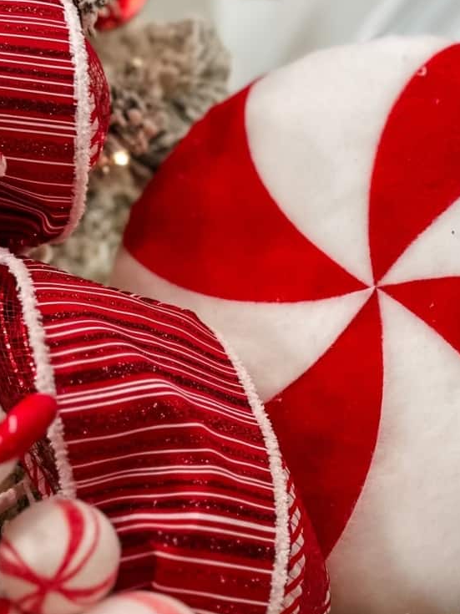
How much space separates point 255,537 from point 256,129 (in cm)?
26

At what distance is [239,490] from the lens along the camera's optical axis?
40 cm

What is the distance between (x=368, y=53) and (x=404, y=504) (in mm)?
257

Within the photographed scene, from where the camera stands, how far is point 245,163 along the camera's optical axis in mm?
557

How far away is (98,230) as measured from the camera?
2.47 feet

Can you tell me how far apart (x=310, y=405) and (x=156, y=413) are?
116 millimetres

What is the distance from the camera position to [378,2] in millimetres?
1239

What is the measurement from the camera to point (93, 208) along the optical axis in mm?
740

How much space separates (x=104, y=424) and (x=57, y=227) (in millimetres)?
142

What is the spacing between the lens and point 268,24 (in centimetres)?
144

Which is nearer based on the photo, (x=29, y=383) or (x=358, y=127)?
(x=29, y=383)

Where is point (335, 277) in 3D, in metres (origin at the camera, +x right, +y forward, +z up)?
(0.06, 0.52, 0.02)

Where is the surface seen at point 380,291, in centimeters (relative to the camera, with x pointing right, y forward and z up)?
(8, 51, 1)

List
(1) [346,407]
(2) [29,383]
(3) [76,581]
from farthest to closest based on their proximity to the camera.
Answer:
1. (1) [346,407]
2. (2) [29,383]
3. (3) [76,581]

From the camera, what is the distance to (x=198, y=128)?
0.59m

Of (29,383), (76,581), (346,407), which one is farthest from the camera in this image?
(346,407)

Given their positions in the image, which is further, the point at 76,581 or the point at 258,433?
the point at 258,433

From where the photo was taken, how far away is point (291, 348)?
0.51m

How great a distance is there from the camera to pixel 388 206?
52cm

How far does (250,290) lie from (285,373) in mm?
53

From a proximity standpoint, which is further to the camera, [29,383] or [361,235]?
[361,235]

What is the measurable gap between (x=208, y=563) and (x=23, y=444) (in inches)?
3.7

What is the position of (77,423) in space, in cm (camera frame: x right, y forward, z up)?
(-6, 39, -5)
